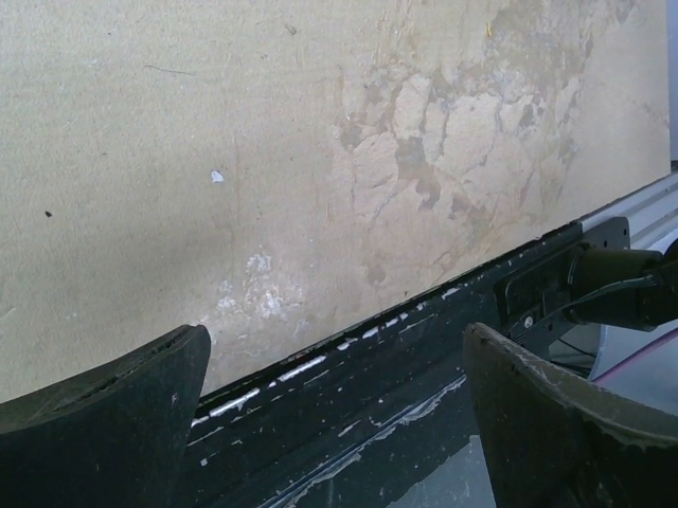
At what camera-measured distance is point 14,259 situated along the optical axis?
0.561 feet

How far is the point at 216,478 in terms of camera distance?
21.8cm

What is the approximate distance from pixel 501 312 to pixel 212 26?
262 millimetres

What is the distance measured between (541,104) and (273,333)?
27.7 cm

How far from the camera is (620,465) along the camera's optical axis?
5.9 cm

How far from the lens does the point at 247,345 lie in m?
0.226

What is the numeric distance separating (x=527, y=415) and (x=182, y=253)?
160mm

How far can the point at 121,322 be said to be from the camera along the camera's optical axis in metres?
0.193

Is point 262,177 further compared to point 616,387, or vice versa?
point 616,387

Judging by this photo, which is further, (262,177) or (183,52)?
(262,177)

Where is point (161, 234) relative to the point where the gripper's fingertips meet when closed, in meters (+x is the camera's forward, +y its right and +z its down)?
(0.052, -0.075, -0.034)

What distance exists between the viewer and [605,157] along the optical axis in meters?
0.417

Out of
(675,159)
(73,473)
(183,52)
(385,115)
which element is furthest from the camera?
(675,159)

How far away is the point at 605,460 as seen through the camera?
0.206 feet

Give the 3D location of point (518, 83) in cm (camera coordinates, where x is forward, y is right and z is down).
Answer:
(33.4, 13.4, -12.7)

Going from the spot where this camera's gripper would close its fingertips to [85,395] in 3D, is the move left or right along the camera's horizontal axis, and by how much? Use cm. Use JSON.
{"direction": "left", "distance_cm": 4.7}

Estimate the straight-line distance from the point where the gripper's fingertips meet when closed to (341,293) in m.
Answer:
0.108

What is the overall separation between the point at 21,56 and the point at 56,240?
6.7 cm

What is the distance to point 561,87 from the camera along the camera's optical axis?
366mm

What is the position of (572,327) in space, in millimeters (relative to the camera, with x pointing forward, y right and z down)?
(388, 204, 64)

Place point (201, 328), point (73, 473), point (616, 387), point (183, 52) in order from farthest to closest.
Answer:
point (616, 387) > point (183, 52) > point (201, 328) > point (73, 473)

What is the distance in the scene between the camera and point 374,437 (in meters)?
0.269

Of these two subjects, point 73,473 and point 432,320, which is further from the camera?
point 432,320

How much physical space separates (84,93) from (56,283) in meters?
0.074

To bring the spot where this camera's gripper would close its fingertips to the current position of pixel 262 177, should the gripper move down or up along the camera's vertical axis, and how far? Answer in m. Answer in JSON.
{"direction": "up", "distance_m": 0.063}

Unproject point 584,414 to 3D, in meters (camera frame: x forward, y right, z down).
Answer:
(0.074, 0.041, 0.027)

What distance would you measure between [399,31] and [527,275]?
0.646 ft
